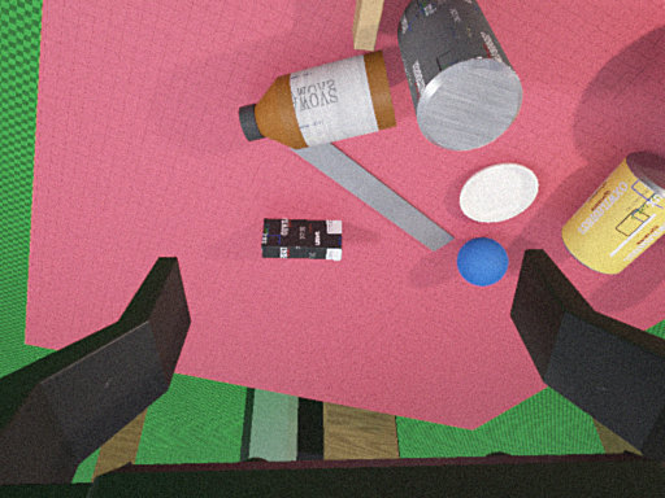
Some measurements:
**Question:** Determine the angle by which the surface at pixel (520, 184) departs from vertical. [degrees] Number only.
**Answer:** 88

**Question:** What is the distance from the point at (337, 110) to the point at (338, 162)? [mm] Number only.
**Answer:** 108

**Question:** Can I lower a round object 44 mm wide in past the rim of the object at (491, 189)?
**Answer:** yes

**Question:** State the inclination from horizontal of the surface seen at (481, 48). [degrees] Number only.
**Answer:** 90

